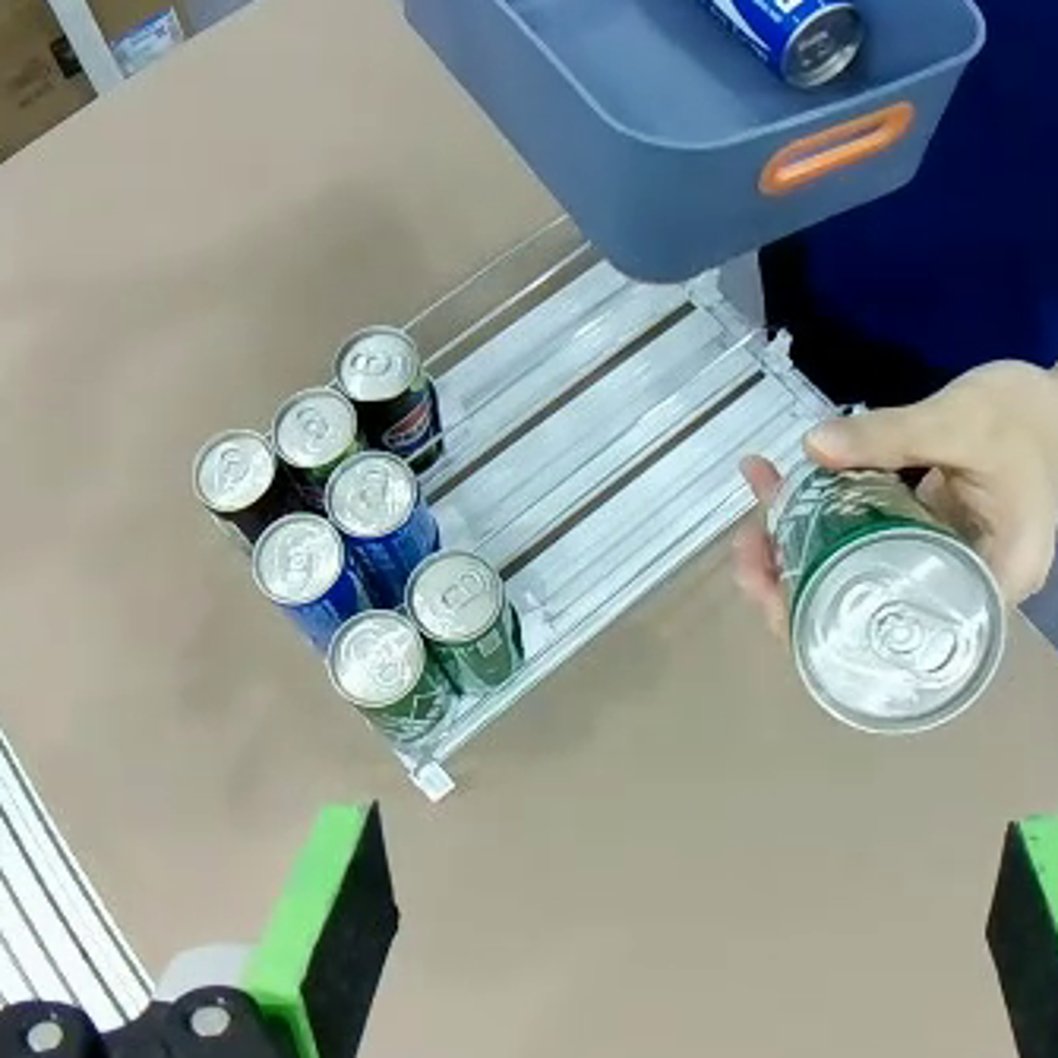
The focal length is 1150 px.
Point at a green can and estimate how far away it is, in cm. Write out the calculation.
Position in the image: (462, 611)
Edge pixels: (427, 640), (506, 601)
Apparent span = sqrt((506 - 427)^2 + (640 - 601)^2) = 88 px
Actual span ≈ 4.6 cm
Distance from the camera = focal length * actual span / apparent span = 1150 * 4.6 / 88 = 60.1 cm
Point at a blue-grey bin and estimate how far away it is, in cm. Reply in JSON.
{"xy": [686, 159], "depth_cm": 43.4}
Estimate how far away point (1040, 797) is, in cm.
70.2
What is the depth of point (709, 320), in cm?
81.5
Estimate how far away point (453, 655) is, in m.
0.614
